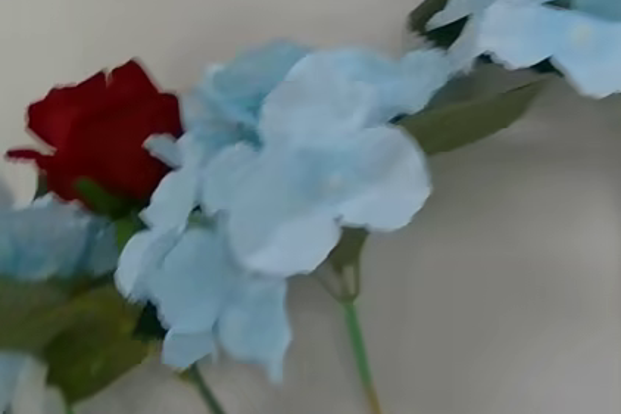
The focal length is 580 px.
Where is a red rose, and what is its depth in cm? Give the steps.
Position in the image: (103, 128)
Opposite edges: (55, 193), (149, 79)
Apparent span = sqrt((149 - 55)**2 + (193 - 79)**2) = 148 px
Real span ~ 6.5 cm
Distance from the camera = focal length * real span / apparent span = 580 * 6.5 / 148 = 25.5 cm
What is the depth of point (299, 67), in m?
0.199
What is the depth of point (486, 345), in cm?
25.6
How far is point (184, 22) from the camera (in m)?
0.319
